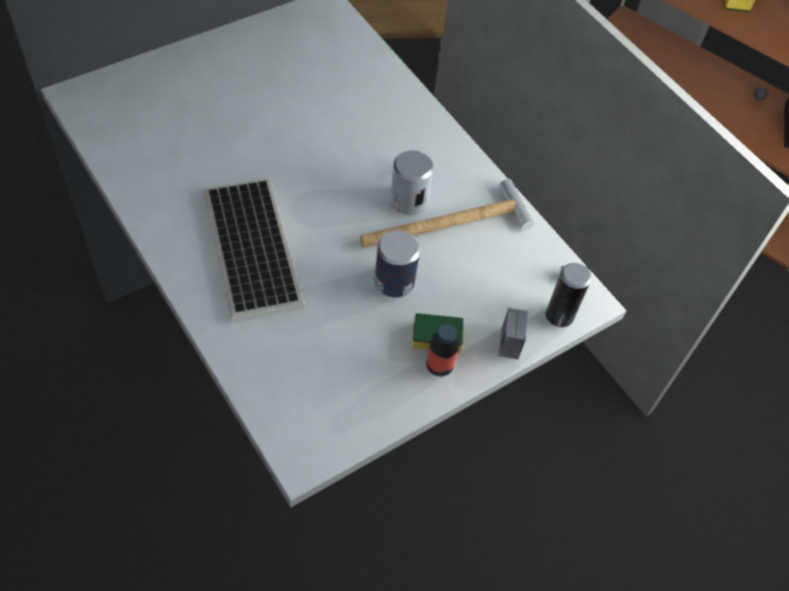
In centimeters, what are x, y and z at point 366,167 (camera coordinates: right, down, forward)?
(-5.6, -25.4, 183.5)

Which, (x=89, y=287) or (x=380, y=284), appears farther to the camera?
(x=89, y=287)

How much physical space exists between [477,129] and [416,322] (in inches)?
43.96

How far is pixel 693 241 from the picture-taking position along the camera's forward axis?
2.005 meters

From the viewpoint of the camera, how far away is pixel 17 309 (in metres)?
2.509

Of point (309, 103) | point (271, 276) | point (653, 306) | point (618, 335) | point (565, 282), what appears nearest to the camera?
point (565, 282)

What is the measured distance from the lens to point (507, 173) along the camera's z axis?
2.545m

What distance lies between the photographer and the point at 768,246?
2814mm

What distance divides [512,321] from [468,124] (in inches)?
45.63

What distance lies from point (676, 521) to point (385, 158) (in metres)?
1.200

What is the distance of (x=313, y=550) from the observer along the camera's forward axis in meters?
2.203

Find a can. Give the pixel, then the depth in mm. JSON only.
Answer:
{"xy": [568, 295], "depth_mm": 1570}

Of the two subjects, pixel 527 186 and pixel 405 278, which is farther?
pixel 527 186

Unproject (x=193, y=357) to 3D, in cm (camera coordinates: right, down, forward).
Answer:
(-53.6, 16.5, 246.9)

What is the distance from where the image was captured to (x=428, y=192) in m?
1.748

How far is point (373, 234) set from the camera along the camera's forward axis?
171.1 cm

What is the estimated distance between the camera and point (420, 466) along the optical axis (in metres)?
2.343

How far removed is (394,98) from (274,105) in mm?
250

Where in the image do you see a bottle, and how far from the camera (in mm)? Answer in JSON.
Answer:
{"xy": [443, 351], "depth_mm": 1519}
